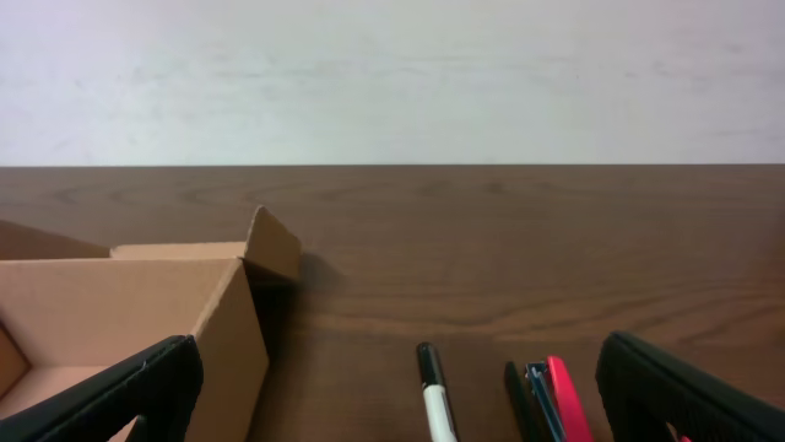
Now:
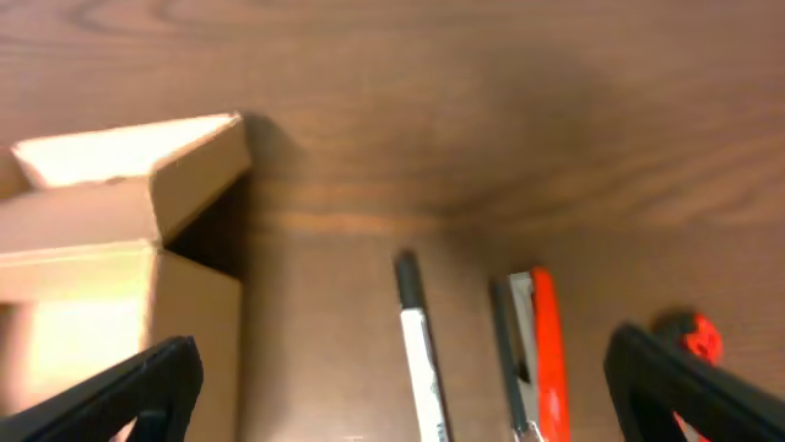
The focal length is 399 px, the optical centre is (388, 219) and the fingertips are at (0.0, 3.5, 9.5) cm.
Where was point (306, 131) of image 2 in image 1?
[347, 265]
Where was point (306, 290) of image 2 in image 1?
[328, 373]
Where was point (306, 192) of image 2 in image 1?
[341, 302]
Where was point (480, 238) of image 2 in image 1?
[493, 341]
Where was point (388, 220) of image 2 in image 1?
[410, 326]
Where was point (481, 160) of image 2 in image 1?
[489, 291]
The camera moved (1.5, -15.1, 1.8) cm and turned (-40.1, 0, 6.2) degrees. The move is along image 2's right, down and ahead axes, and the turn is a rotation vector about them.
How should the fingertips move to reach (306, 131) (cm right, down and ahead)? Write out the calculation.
Match in image 1: (347, 265)
Lens distortion: small
Corrected for the turn = (347, 265) rotated by (40.1, 0, -6.2) degrees = (328, -39)
Parallax in y = -39 - 131 = -170 px
Pixels from centre = -39 - 219 = -258 px
Depth = (focal length * move down - pixels from centre * move ahead) / parallax = (399 * (-15.1) - (-258) * 1.8) / (-170) = (-6024.9 - (-464.4)) / (-170) = -5560.5 / (-170) = 32.7 cm
Right of the camera = (x - centre x) * depth / focal length = (306 - 388) * 32.7 / 399 = -6.7 cm
Down from the camera = (y - centre y) * depth / focal length = (131 - 219) * 32.7 / 399 = -7.2 cm
From the fingertips = (right, down, depth) - fingertips = (-6.7, -7.2, 32.7) - (0.0, 3.5, 9.5) = (-6.7, -10.7, 23.2) cm
Is that point where the fingertips would close? no
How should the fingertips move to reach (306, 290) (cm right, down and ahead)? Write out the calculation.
Match in image 1: (328, 373)
Lens distortion: small
Corrected for the turn = (328, 373) rotated by (40.1, 0, -6.2) degrees = (330, 88)
Parallax in y = 88 - 290 = -202 px
Pixels from centre = 88 - 219 = -131 px
Depth = (focal length * move down - pixels from centre * move ahead) / parallax = (399 * (-15.1) - (-131) * 1.8) / (-202) = (-6024.9 - (-235.8)) / (-202) = -5789.1 / (-202) = 28.7 cm
Right of the camera = (x - centre x) * depth / focal length = (306 - 388) * 28.7 / 399 = -5.9 cm
Down from the camera = (y - centre y) * depth / focal length = (290 - 219) * 28.7 / 399 = 5.1 cm
From the fingertips = (right, down, depth) - fingertips = (-5.9, 5.1, 28.7) - (0.0, 3.5, 9.5) = (-5.9, 1.6, 19.2) cm
Is that point where the fingertips would close? no
